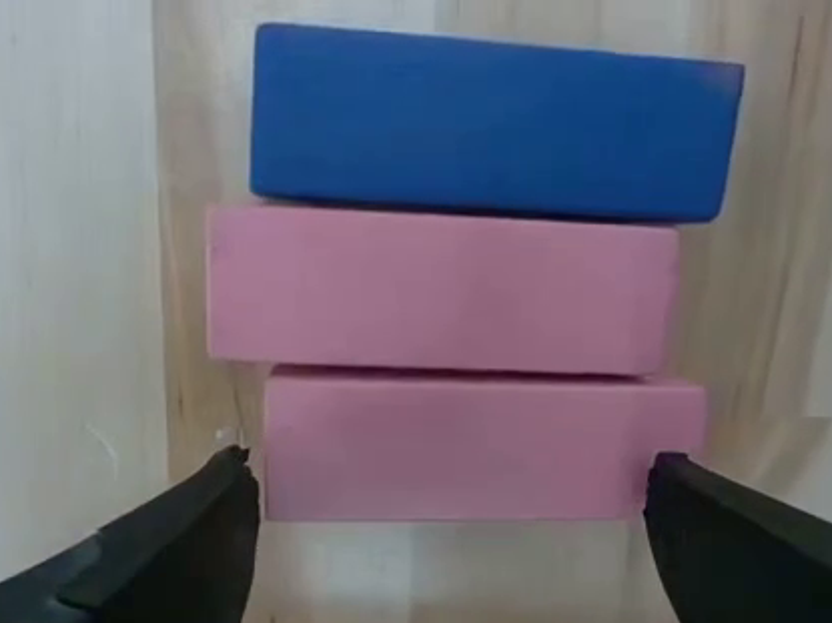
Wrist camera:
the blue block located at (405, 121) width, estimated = 2.5 cm.
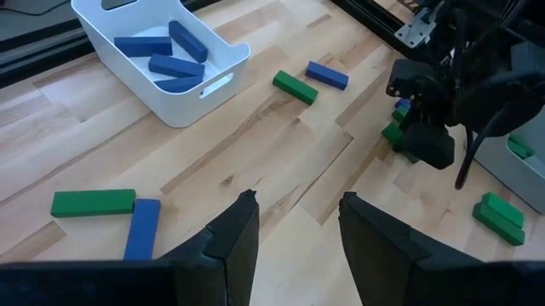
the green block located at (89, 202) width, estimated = 2.6 cm.
